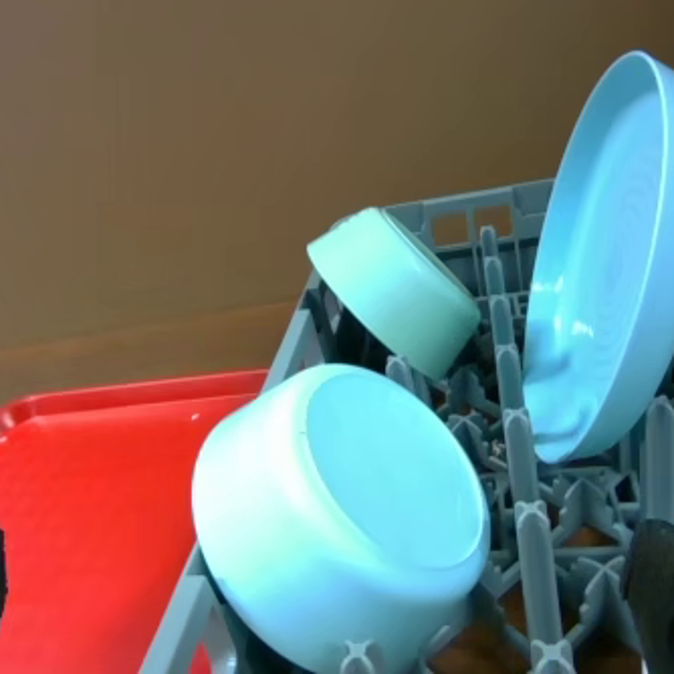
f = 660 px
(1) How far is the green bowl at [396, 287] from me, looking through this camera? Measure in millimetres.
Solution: ~359 mm
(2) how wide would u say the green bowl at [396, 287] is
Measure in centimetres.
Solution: ~5.6 cm
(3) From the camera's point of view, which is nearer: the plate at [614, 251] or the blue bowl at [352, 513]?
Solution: The blue bowl
